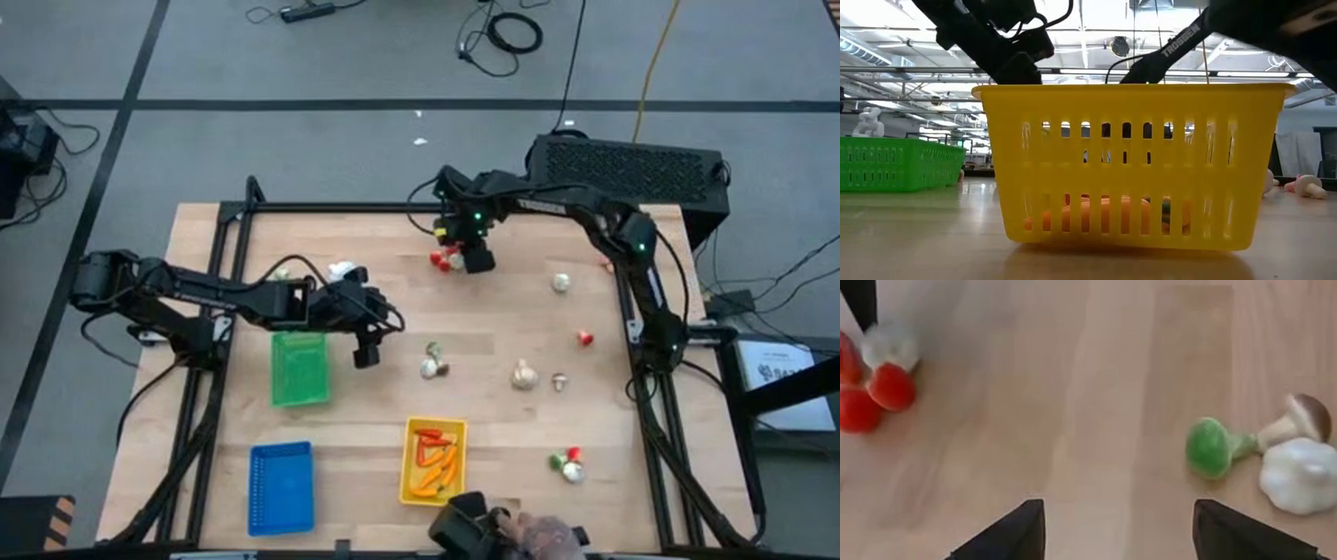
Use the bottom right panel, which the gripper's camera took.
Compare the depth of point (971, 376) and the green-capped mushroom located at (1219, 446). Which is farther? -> Point (971, 376).
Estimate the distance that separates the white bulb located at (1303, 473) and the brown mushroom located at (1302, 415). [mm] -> 32 millimeters.
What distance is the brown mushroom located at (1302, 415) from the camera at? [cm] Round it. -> 21 centimeters.
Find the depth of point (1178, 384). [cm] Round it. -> 26 centimeters.
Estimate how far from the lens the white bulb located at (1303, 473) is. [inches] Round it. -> 8 inches.
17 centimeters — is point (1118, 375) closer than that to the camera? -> No.
